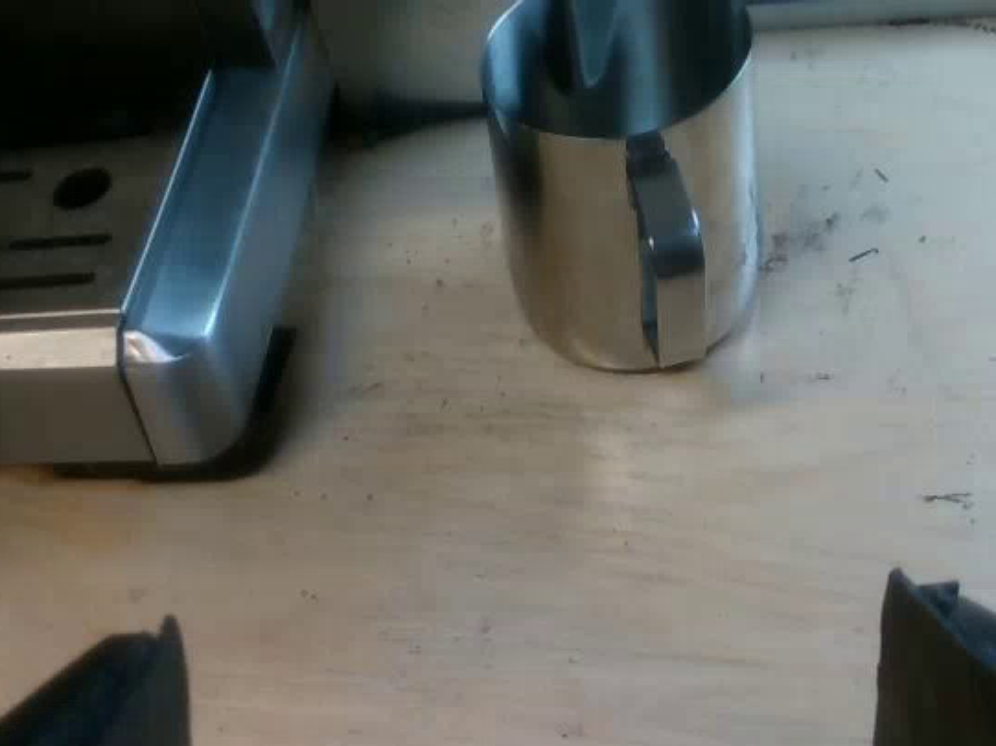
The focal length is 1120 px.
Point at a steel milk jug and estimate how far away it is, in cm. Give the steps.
Pixel: (625, 205)
Edge pixels: (499, 189), (754, 178)
Apparent size = √((754 − 499)² + (189 − 178)²) = 255 px
True size ≈ 7.1 cm
Distance from the camera = focal length × true size ÷ apparent size = 1120 × 7.1 ÷ 255 = 31.2 cm
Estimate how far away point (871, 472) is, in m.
0.313
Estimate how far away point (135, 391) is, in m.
0.313
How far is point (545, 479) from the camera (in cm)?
33.0
